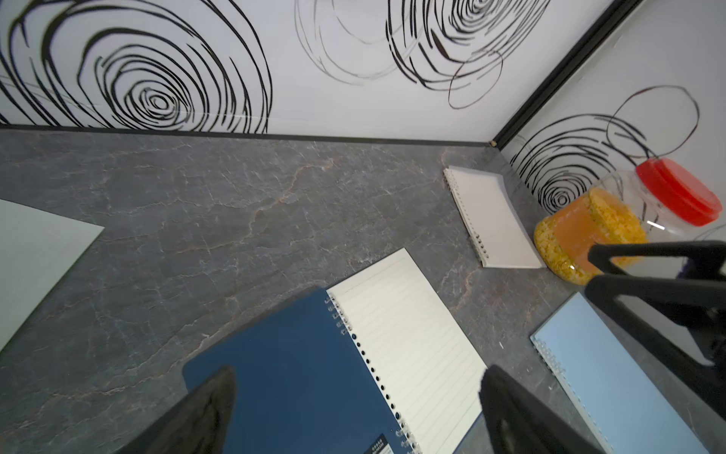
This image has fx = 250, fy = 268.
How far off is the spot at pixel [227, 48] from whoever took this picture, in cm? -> 33.5
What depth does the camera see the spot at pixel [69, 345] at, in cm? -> 21.0
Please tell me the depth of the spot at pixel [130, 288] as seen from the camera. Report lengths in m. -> 0.245
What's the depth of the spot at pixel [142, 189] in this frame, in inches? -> 11.7
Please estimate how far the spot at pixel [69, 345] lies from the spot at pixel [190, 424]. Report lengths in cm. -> 24.5
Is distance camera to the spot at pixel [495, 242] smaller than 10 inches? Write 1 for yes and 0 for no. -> 0
